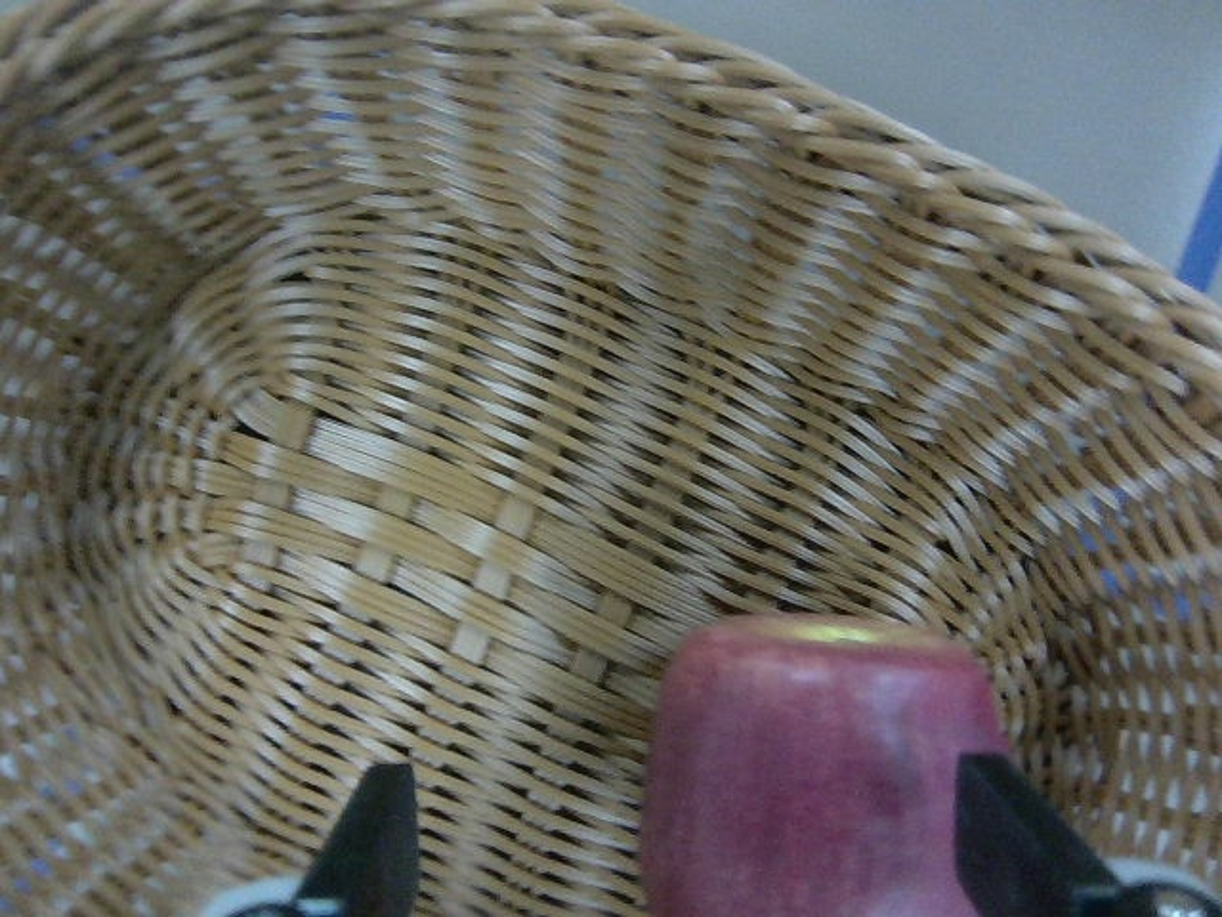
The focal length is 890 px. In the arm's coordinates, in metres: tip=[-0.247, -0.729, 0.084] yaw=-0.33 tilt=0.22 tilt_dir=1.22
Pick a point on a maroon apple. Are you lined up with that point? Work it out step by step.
Maroon apple: at (812, 734)
Where the gripper would land: (672, 751)
Offset right in the image ~ 0.026 m
Offset up in the image ~ 0.006 m
Image right, in the arm's axes = (cos(yaw), sin(yaw)) = (cos(-0.33), sin(-0.33)) = (0.946, -0.324)
Image up, in the arm's axes = (-sin(yaw), cos(yaw)) = (0.324, 0.946)
Move = offset right * image right + offset up * image up = 0.026 * (0.946, -0.324) + 0.006 * (0.324, 0.946) = (0.027, -0.003) m
New position = tip + move = (-0.247, -0.729) + (0.027, -0.003) = (-0.220, -0.732) m
Distance to move = sqrt(0.027**2 + (-0.003)**2) = 0.027 m
Lined up (within 0.02 m)? 0.027 >= 0.02, so no
